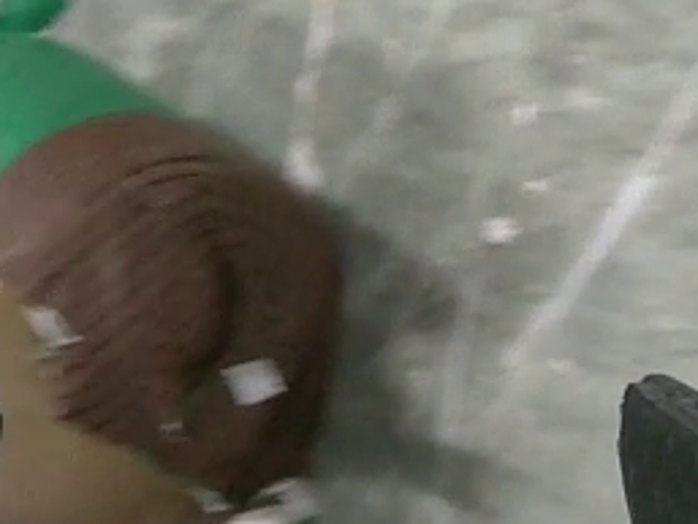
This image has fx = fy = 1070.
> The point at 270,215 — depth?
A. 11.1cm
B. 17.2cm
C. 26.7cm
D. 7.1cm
C
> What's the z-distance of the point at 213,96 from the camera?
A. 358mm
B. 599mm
A
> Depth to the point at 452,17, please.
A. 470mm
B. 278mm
B
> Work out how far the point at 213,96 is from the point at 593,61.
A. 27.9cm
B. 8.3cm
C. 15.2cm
C
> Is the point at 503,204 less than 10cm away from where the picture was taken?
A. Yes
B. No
B
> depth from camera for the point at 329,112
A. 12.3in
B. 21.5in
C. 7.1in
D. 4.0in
A
